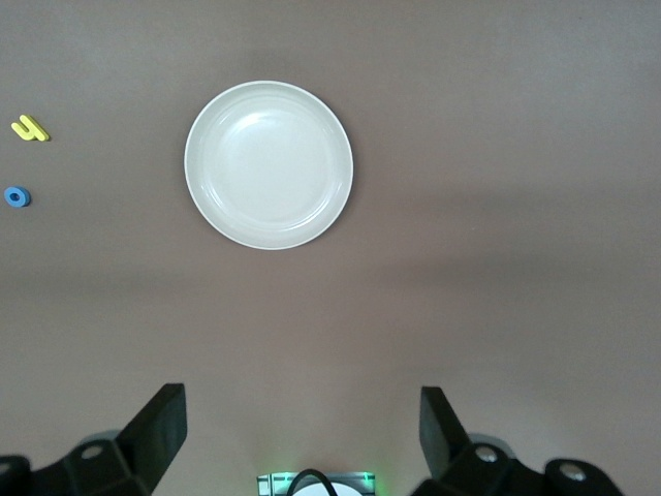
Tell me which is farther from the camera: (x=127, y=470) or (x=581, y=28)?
(x=581, y=28)

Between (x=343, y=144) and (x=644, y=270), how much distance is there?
463 mm

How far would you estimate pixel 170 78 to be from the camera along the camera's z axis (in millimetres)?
459

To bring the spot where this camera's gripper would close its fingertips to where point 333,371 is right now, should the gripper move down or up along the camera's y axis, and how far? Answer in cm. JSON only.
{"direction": "down", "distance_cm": 12.3}

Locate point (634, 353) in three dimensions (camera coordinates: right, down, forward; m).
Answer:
(0.460, 0.159, 0.604)

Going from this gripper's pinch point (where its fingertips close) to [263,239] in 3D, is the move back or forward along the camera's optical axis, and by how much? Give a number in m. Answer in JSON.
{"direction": "forward", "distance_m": 0.348}

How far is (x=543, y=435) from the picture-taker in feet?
2.144

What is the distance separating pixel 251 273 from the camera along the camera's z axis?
543 millimetres

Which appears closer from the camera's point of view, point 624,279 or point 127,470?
point 127,470

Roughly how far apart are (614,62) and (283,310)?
514 mm

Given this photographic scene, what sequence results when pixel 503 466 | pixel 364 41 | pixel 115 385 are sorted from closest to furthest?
1. pixel 503 466
2. pixel 364 41
3. pixel 115 385

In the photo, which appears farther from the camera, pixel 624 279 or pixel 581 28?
pixel 624 279

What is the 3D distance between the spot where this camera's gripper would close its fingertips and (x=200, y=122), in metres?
0.383

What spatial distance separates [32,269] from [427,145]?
0.545 metres

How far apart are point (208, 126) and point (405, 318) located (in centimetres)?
36.4

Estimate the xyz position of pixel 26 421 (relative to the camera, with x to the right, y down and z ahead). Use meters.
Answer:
(-0.476, 0.266, 0.615)

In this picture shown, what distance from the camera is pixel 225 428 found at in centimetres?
63.1

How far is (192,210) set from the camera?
0.513 meters

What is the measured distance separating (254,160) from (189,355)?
30.5 cm

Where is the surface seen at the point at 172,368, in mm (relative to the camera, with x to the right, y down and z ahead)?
(-238, 177, 591)

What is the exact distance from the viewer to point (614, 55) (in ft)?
1.525

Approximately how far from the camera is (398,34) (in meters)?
0.451

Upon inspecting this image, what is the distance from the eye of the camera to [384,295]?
559mm

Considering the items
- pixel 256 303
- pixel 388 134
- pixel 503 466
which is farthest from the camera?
pixel 256 303

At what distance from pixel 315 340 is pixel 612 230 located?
0.437 m

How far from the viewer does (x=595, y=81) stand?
0.474 m

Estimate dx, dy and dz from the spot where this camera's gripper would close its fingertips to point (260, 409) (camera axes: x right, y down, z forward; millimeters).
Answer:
(-102, 190, 457)
